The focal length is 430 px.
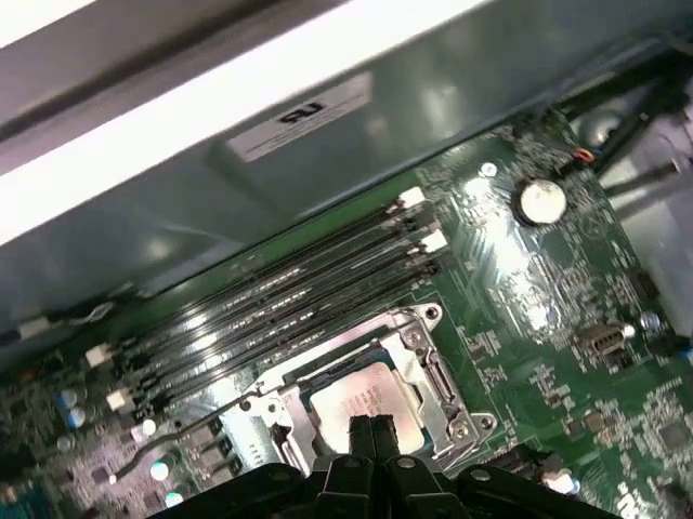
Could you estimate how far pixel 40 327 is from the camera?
154 millimetres

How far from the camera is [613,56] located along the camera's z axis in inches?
6.99

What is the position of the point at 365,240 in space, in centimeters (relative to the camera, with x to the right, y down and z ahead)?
(0.9, -1.1, 19.3)

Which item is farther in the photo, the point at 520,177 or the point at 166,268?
the point at 520,177

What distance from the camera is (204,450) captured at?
19.1 centimetres

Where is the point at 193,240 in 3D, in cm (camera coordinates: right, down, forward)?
(-5.2, -0.8, 14.5)

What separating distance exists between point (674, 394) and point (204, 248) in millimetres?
218

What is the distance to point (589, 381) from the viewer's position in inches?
7.68

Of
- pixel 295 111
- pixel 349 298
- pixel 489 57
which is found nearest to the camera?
pixel 295 111

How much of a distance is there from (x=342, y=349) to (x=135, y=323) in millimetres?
95

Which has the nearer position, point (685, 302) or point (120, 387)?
point (120, 387)

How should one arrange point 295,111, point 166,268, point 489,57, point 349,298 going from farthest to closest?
point 349,298
point 166,268
point 489,57
point 295,111

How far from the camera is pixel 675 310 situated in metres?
0.208

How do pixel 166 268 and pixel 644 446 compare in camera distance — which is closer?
pixel 166 268

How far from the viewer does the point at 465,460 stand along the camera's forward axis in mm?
194

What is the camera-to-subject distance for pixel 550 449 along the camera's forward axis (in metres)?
0.194

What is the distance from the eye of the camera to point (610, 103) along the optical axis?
0.212 metres

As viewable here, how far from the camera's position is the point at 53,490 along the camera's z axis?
0.644 ft

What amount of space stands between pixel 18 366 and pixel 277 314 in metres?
0.123

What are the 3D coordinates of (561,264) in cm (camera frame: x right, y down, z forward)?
(9.9, 0.0, 19.6)

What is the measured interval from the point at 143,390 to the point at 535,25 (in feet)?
0.636

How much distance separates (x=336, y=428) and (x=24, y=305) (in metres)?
0.125

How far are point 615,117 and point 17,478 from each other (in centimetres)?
33.3
